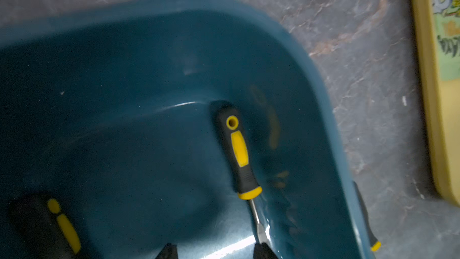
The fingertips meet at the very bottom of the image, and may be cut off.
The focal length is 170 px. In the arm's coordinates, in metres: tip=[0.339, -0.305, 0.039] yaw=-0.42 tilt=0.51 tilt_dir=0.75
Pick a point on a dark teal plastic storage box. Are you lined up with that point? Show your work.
Dark teal plastic storage box: at (313, 137)
Where the gripper would land: (207, 228)
Offset right in the picture ~ 0.038 m
Offset up in the picture ~ 0.057 m
Picture right, in the arm's axes = (cos(yaw), sin(yaw)) = (cos(-0.42), sin(-0.42)) = (0.913, -0.408)
Picture up, in the arm's axes = (-sin(yaw), cos(yaw)) = (0.408, 0.913)
Move = offset right * picture right + offset up * picture up = 0.038 * (0.913, -0.408) + 0.057 * (0.408, 0.913) = (0.058, 0.037) m
Target = tip + move = (0.339, -0.305) + (0.058, 0.037) = (0.397, -0.268) m
Distance to move = sqrt(0.058**2 + 0.037**2) = 0.069 m
Lined up (within 0.02 m)? 0.069 >= 0.02, so no
